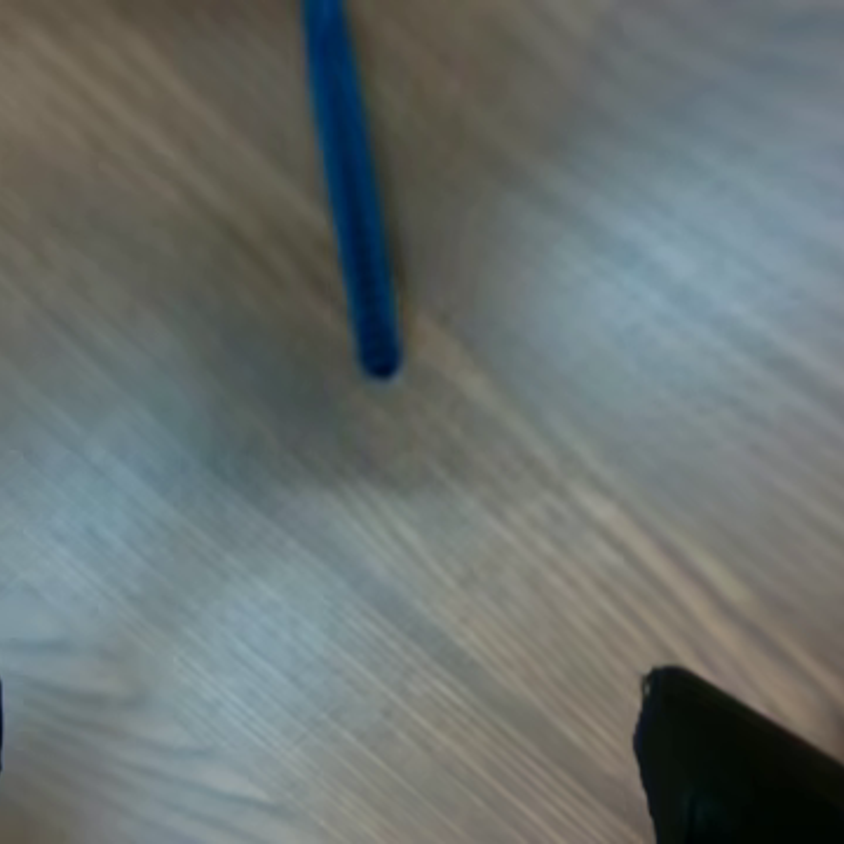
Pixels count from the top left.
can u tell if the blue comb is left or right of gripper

right

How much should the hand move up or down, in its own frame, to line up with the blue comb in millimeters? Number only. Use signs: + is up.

6

